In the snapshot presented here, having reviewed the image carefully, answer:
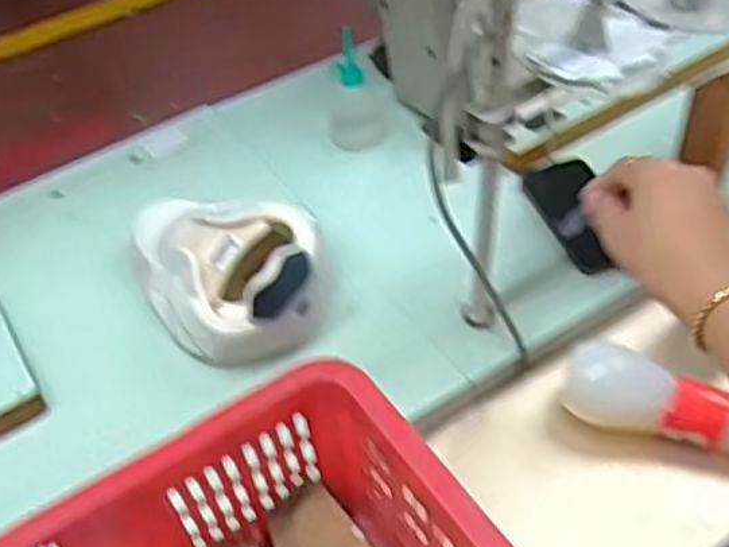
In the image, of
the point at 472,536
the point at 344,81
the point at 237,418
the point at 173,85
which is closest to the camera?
the point at 472,536

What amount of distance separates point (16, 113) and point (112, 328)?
1844 mm

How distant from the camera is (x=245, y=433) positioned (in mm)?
580

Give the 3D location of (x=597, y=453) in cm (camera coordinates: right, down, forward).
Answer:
(20.1, 15.5, 72.6)

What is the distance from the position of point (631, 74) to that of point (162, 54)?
231.2 centimetres

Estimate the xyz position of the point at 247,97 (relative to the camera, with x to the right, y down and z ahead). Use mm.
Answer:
(-142, -212, 1022)

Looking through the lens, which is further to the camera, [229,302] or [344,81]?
[344,81]

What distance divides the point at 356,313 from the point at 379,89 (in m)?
0.345

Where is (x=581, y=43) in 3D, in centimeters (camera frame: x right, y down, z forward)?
(16.8, -17.7, 65.6)

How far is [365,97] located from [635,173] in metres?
0.523

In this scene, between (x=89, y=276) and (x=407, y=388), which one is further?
(x=89, y=276)

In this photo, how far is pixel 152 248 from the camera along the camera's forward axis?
83.6 cm

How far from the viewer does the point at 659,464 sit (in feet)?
2.327

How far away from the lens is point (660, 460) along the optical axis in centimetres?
71.1

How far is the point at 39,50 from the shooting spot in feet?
8.455

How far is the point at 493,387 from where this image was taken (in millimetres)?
780

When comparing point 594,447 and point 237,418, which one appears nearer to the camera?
point 237,418

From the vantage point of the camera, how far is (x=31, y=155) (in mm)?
2259

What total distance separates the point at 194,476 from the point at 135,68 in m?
2.327

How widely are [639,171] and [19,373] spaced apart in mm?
575

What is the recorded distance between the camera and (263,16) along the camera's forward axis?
283.1 cm

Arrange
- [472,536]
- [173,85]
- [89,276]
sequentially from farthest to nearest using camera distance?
[173,85]
[89,276]
[472,536]

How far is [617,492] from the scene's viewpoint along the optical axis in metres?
0.702
